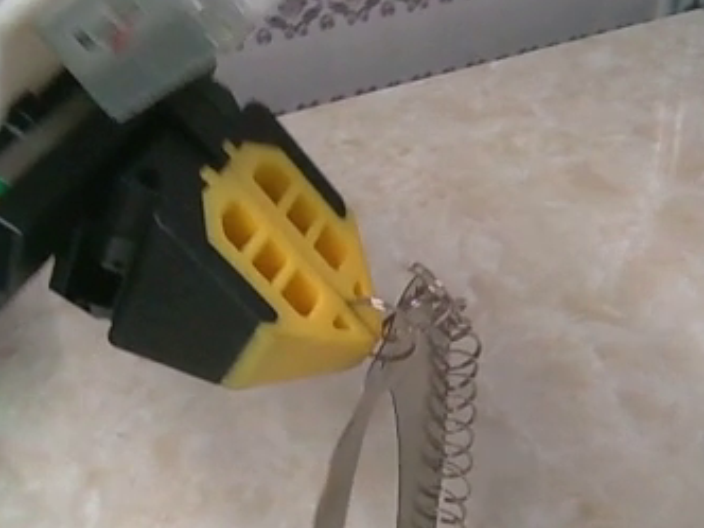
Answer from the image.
[request] Depth to the surface at 367,109, please. Answer in a sentence.
[reply] Looking through the camera, the surface at 367,109 is about 72.8 centimeters away.
[request] Depth to the surface at 168,255, please. Answer in a sentence.
[reply] Looking through the camera, the surface at 168,255 is about 19.7 centimeters away.
[request] Depth to the surface at 147,232, please. Answer in a sentence.
[reply] Looking through the camera, the surface at 147,232 is about 19.7 centimeters away.
